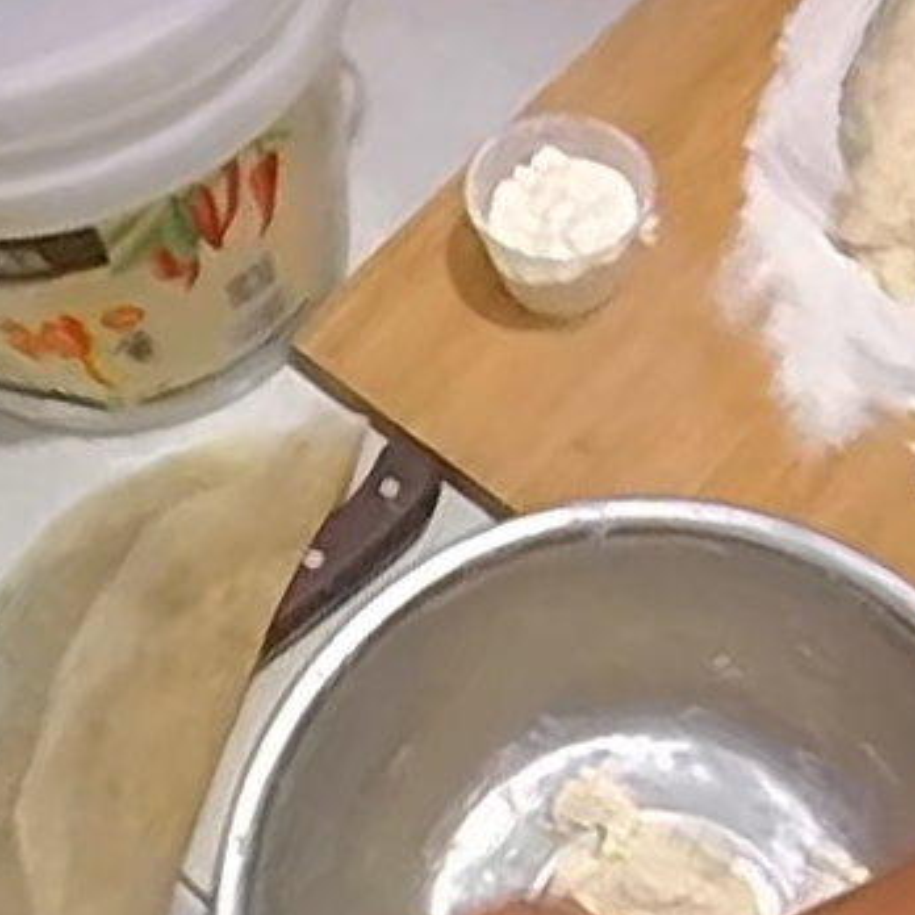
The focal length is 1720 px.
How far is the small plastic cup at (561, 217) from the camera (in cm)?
72.0
